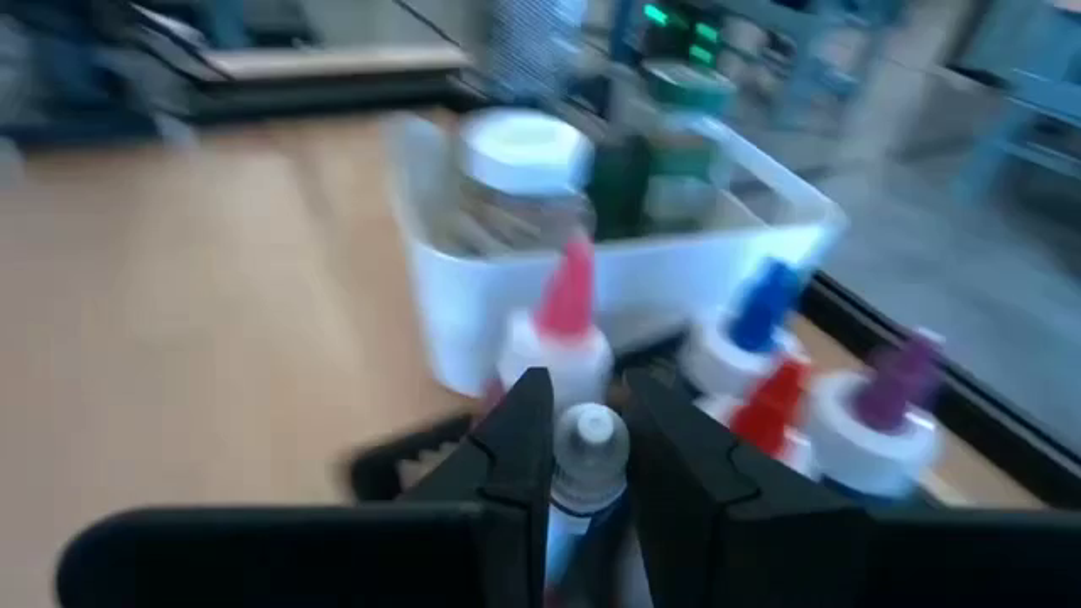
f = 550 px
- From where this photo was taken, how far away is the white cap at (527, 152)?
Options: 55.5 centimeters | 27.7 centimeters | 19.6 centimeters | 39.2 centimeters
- 19.6 centimeters
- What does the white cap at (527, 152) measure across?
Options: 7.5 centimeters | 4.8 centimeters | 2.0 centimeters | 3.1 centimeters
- 3.1 centimeters
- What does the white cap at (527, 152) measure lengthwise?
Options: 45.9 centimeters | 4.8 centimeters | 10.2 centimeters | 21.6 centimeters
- 4.8 centimeters
